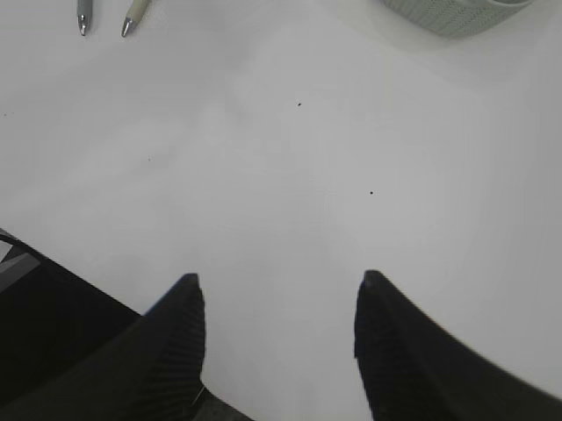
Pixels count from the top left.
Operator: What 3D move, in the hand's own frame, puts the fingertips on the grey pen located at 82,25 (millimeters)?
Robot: 169 to the left; 49 up; 323 forward
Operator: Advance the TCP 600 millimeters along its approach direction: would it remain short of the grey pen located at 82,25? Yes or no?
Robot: no
